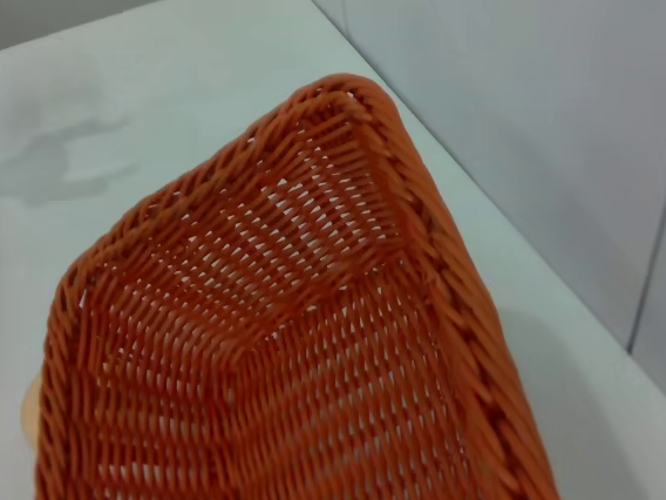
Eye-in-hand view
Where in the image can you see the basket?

(279,351)

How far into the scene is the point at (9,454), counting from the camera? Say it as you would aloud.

Thirty-nine centimetres.

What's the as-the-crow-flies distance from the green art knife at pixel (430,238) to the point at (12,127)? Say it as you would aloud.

Not in the image.

